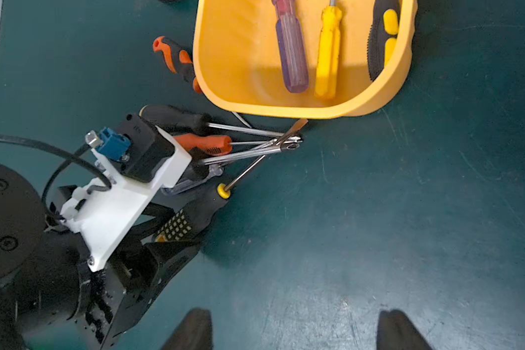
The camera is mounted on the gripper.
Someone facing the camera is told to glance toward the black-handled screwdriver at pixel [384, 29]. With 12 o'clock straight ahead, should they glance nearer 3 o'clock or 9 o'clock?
9 o'clock
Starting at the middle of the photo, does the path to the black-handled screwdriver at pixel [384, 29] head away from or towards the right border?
towards
